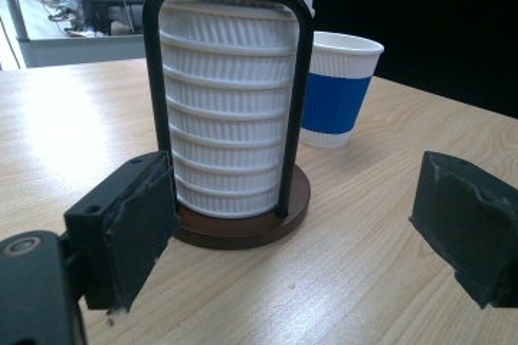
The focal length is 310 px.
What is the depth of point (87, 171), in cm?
22.5
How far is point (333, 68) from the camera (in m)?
0.24
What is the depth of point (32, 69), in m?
0.41
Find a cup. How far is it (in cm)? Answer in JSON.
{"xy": [346, 53], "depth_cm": 23.7}
